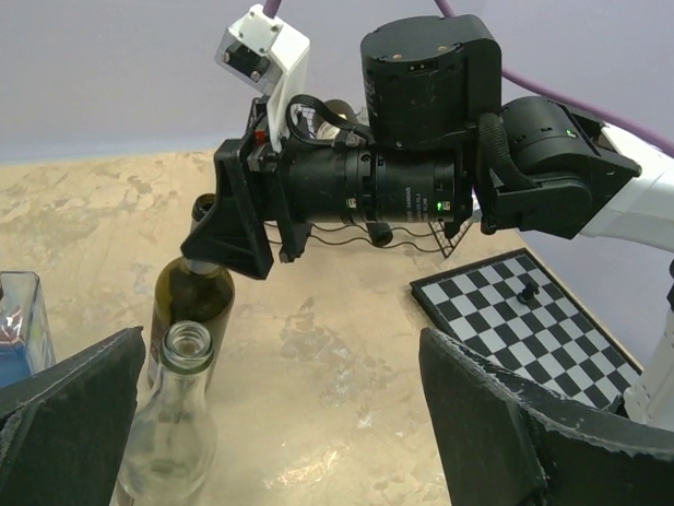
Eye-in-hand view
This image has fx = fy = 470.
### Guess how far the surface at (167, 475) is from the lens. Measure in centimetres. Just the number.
35.3

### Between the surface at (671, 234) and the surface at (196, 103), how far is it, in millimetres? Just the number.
736

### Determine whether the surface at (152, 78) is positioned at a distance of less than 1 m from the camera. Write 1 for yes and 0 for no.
1

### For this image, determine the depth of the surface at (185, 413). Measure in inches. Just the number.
12.2

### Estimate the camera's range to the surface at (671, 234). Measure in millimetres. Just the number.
316

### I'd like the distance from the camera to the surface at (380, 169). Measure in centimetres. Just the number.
29.0

